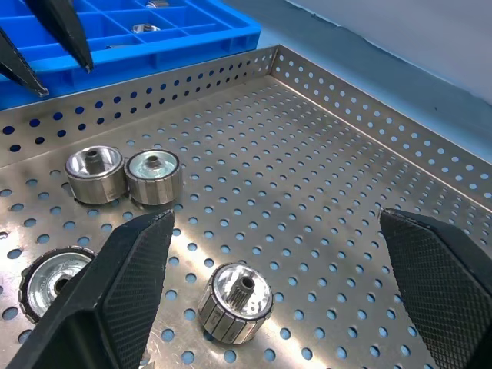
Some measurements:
Q: Find the true width of the metal roller at x=236, y=303. Reply in plain English.
A: It measures about 0.036 metres.
Q: In this picture, how far from the camera is the metal roller at x=236, y=303? Reply in plain English.
A: It's 0.161 metres away.
